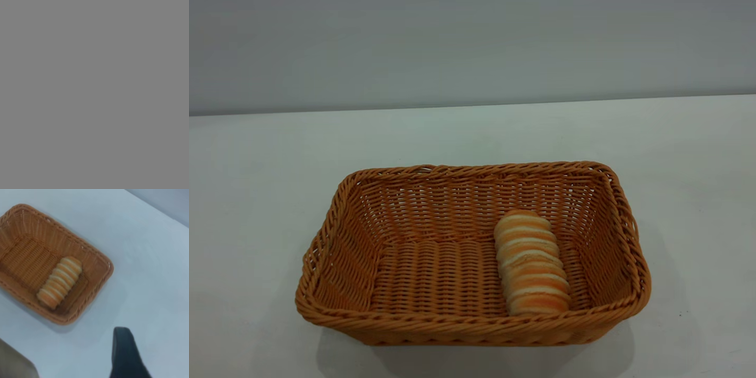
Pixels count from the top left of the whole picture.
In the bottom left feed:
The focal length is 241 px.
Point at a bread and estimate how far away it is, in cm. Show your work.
Pixel: (59, 282)
Edges: (50, 274), (71, 289)
Apparent span = √((71 - 50)² + (289 - 274)²) = 26 px
True span ≈ 6.1 cm
Distance = focal length · true span / apparent span = 241 · 6.1 / 26 = 56.5 cm
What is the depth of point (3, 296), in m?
0.602
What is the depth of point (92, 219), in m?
0.702
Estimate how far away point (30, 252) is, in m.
0.647
